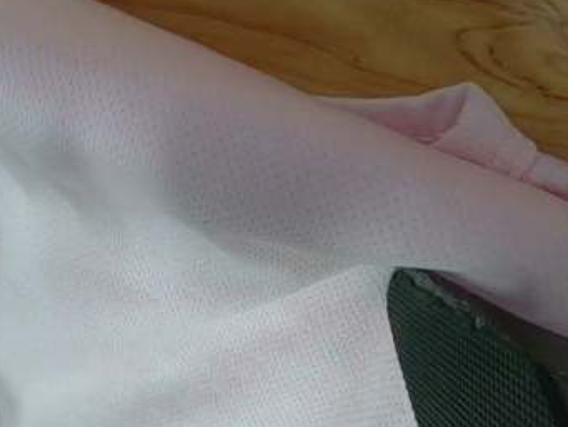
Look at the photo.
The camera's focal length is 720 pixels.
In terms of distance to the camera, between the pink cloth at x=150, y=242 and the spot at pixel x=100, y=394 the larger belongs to the spot at pixel x=100, y=394.
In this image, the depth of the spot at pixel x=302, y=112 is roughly 131mm.
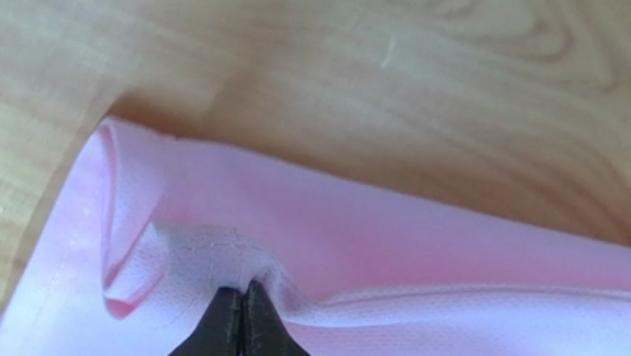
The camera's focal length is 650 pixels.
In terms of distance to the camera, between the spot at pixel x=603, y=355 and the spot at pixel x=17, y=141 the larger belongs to the spot at pixel x=603, y=355.
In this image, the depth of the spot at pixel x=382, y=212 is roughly 197mm.
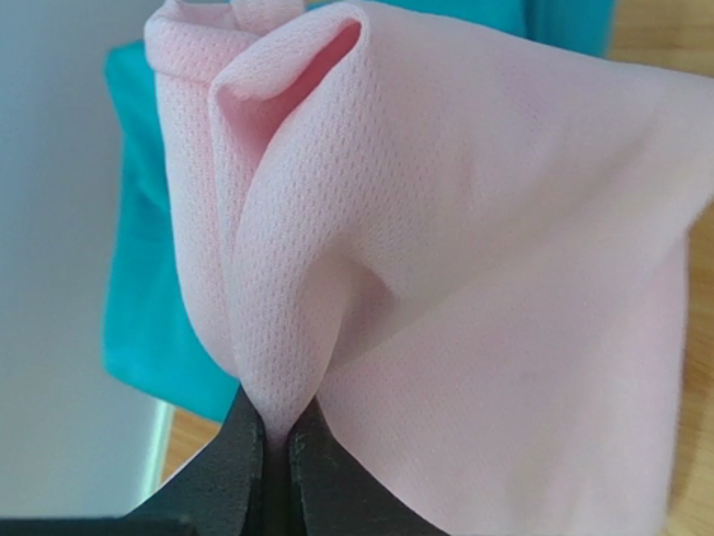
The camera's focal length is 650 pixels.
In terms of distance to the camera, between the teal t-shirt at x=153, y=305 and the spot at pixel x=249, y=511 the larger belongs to the teal t-shirt at x=153, y=305.
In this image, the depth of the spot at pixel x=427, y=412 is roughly 173mm.
